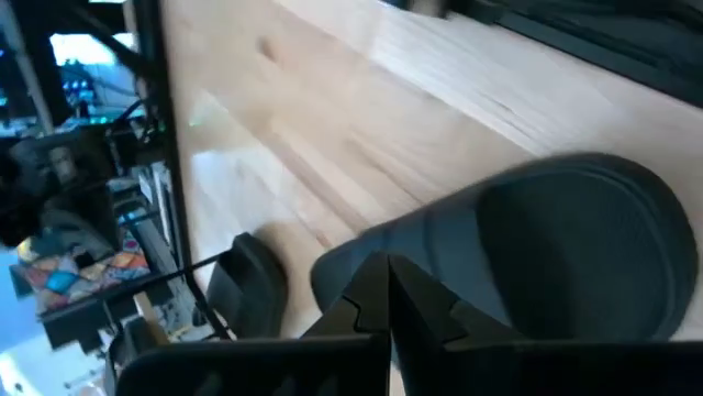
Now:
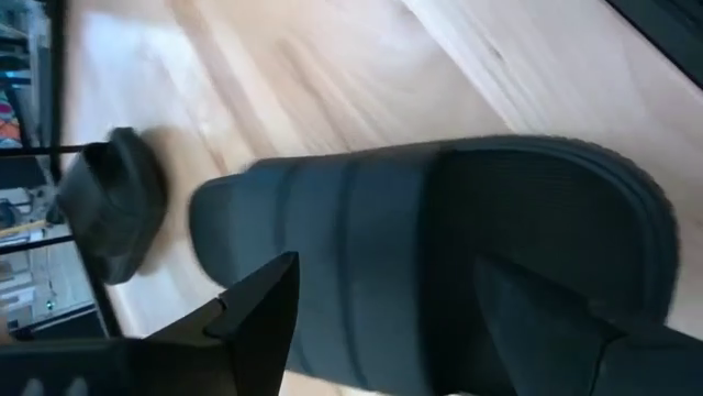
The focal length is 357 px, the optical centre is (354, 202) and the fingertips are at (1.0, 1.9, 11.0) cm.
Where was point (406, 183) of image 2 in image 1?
[468, 220]
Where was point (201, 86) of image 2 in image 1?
[292, 185]
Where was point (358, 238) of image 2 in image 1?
[449, 272]
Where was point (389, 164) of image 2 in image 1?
[453, 210]
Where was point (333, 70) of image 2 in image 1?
[390, 149]
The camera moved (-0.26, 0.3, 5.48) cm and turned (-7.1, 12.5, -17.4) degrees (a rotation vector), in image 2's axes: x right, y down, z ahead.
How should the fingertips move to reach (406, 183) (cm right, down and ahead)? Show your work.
In image 1: (468, 220)
Lens distortion: small
With the camera's turn undone = (468, 220) rotated by (7.1, -12.5, 17.4) degrees = (384, 197)
Disparity in x = 384 - 406 = -22 px
Pixels from centre = 384 - 354 = 30 px
Depth = (focal length * move right - pixels from centre * move ahead) / disparity = (357 * (-0.26) - 30 * 5.48) / (-22) = (-92.82 - 164.4) / (-22) = -257.22 / (-22) = 11.7 cm
Right of the camera = (x - centre x) * depth / focal length = (406 - 354) * 11.7 / 357 = 1.7 cm
Down from the camera = (y - centre y) * depth / focal length = (183 - 202) * 11.7 / 357 = -0.6 cm
Offset = (right, down, depth) - fingertips = (1.7, -0.6, 11.7) - (1.0, 1.9, 11.0) = (0.7, -2.5, 0.7) cm
Between the fingers? no
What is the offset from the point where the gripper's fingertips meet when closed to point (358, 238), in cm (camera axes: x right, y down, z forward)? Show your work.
In image 1: (449, 272)
Lens distortion: small
With the camera's turn undone = (449, 272) rotated by (7.1, -12.5, 17.4) degrees = (352, 239)
Disparity in x = 352 - 358 = -6 px, too small to triangulate
Depth by eye ≈ 12.8 cm
Right of the camera = (x - centre x) * depth / focal length = (358 - 354) * 12.8 / 357 = 0.1 cm
Down from the camera = (y - centre y) * depth / focal length = (238 - 202) * 12.8 / 357 = 1.3 cm
Offset = (right, down, depth) - fingertips = (0.1, 1.3, 12.8) - (1.0, 1.9, 11.0) = (-0.9, -0.6, 1.8) cm
Between the fingers? no
